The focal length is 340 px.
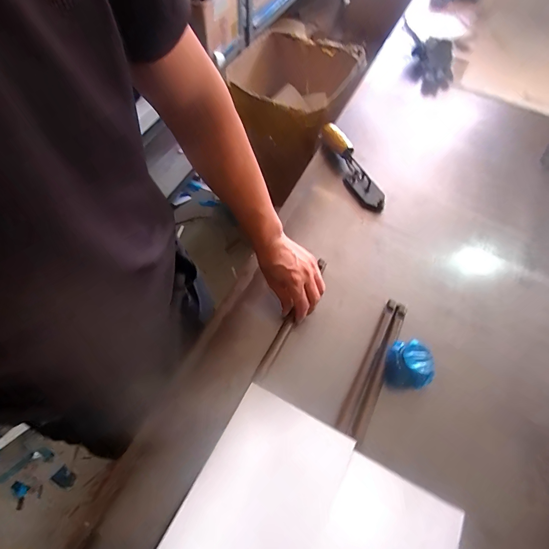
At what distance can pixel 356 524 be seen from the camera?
19.86 inches

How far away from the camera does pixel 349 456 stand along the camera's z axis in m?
0.506

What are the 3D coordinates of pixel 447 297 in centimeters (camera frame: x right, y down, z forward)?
(32.0, 4.3, 63.7)

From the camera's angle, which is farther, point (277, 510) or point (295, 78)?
point (295, 78)

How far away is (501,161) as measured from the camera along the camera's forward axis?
0.828 metres

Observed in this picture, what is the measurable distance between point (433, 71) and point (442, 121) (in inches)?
6.82

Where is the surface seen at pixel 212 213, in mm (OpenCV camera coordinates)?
(-288, -284, 1602)

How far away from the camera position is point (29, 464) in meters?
0.485

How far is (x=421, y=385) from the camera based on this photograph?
528 millimetres

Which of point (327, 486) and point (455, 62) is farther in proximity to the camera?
point (455, 62)

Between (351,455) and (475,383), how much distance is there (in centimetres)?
24.6

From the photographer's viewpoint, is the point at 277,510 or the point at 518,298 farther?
the point at 518,298

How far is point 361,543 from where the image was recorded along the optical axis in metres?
0.499

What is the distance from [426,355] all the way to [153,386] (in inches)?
17.60

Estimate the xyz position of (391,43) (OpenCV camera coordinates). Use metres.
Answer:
(0.372, -0.736, 1.098)

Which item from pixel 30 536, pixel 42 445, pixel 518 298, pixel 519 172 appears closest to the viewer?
pixel 30 536

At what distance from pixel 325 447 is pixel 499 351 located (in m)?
0.350

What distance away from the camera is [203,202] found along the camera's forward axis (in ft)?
5.880

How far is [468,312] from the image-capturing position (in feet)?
2.041

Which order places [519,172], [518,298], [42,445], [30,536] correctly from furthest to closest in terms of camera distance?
1. [519,172]
2. [518,298]
3. [42,445]
4. [30,536]

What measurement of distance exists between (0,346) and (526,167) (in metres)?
1.131

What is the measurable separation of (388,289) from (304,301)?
0.188 metres

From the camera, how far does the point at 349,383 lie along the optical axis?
1.876 ft
